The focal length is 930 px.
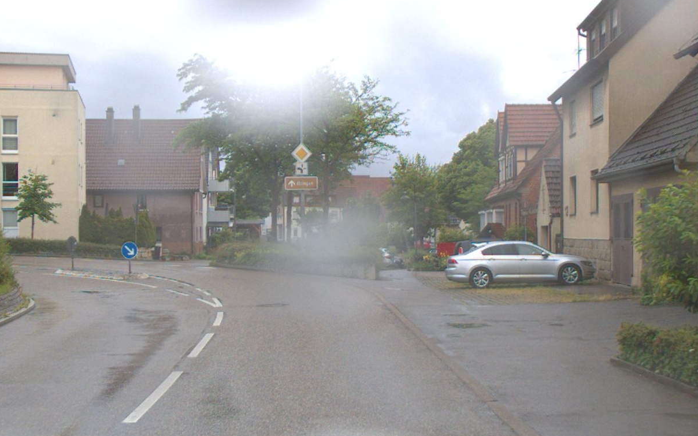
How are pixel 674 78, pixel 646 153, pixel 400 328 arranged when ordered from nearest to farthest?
1. pixel 400 328
2. pixel 646 153
3. pixel 674 78

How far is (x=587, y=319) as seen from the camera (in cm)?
1648

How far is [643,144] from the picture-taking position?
27099mm

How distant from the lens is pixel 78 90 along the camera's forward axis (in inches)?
2306

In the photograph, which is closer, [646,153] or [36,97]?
[646,153]

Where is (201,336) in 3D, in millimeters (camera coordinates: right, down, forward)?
(-2351, 1807, 14825)

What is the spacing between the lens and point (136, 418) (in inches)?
315

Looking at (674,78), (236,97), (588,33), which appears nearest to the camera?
(674,78)

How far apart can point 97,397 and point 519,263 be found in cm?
2248

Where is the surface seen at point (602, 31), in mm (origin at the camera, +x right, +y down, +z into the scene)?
(9210, -6446, 34386)

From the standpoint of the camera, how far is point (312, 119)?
1596 inches

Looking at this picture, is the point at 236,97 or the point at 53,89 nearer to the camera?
the point at 236,97

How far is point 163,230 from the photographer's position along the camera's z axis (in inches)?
2811

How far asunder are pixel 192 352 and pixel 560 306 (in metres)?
9.39

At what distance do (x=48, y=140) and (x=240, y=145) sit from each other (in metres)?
21.0

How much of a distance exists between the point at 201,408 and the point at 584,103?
91.3 ft

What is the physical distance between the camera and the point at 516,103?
55591 millimetres

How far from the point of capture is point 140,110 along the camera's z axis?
243ft

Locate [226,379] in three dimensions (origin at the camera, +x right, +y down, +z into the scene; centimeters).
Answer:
(-135, 170, 1023)

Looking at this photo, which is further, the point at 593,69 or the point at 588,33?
the point at 588,33

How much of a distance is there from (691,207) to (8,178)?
57537 mm

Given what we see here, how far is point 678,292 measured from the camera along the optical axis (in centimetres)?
1031

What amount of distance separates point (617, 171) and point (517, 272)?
4780 mm
